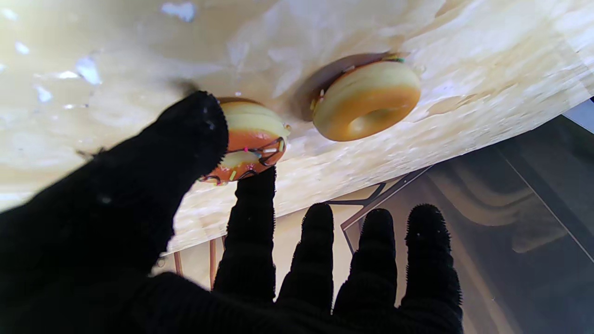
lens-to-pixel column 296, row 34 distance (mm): 83
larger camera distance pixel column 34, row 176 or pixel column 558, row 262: pixel column 558, row 262
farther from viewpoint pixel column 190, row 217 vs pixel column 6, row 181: pixel column 190, row 217
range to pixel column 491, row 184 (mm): 417
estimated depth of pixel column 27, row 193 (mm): 120
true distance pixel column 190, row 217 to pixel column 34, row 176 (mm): 151
